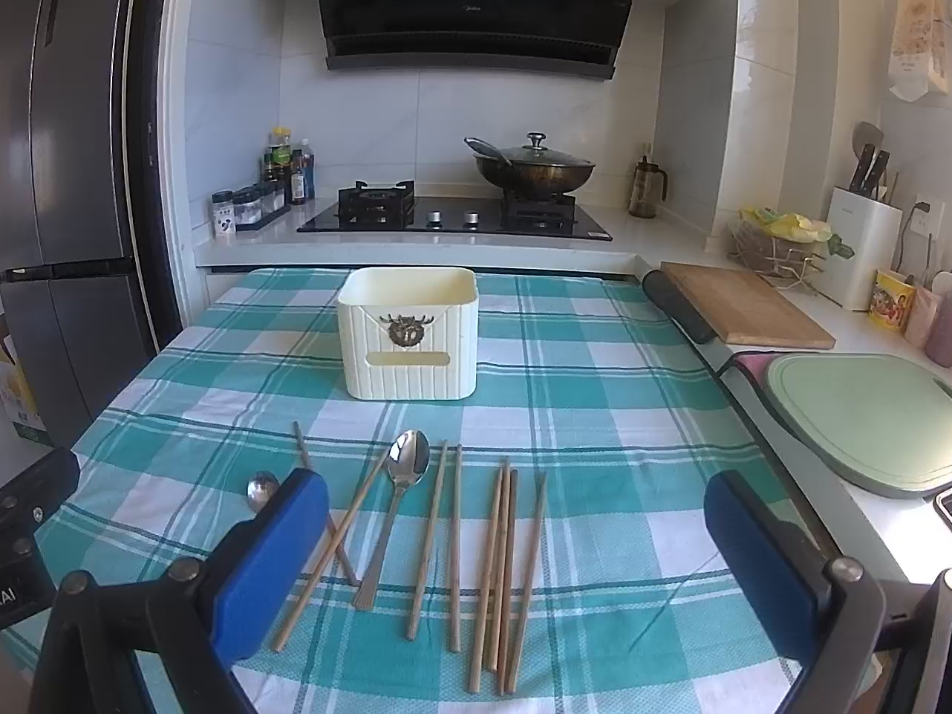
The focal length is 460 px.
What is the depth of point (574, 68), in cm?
119.6
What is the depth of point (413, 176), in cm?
140.0
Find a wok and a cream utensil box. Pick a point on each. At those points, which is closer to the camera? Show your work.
Wok: at (532, 169), depth ~ 104.1 cm
Cream utensil box: at (408, 323), depth ~ 48.9 cm
Compare the depths: 48.9 < 104.1
Answer: cream utensil box
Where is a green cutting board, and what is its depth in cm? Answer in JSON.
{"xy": [883, 420], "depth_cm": 40.6}
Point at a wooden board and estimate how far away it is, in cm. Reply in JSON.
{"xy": [738, 303], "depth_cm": 68.9}
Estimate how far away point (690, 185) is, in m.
1.15
